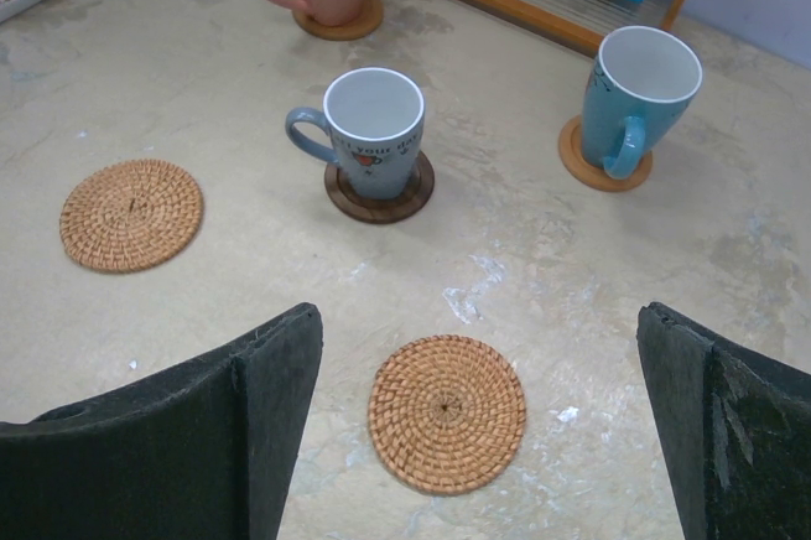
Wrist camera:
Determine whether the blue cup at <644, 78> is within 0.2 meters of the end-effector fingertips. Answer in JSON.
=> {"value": false}
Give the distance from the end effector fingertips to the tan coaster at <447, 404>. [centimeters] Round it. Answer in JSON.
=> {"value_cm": 23}
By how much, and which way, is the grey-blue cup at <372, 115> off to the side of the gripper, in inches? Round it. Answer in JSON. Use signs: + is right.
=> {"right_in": -3}
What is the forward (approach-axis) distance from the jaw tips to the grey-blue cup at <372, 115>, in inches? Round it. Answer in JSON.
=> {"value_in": 10}
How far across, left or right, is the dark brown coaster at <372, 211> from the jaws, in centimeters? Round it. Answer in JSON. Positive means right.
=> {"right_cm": -9}
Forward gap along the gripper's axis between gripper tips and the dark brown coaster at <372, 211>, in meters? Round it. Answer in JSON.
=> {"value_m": 0.22}
